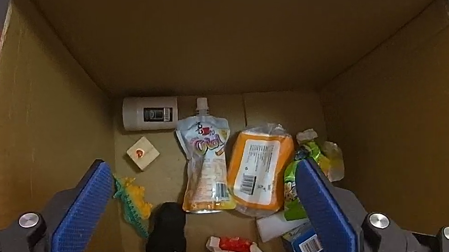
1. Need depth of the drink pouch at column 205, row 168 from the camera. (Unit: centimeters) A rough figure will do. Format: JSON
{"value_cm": 37}
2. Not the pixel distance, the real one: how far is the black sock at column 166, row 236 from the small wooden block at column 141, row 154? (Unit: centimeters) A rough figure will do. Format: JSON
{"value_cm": 12}
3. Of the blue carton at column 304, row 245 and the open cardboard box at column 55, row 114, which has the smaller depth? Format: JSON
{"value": "open cardboard box"}
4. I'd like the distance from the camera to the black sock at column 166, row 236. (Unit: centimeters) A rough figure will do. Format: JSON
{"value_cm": 34}
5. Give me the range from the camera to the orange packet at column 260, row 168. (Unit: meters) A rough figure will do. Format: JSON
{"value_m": 0.39}
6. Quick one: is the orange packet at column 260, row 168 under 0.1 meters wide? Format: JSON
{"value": true}
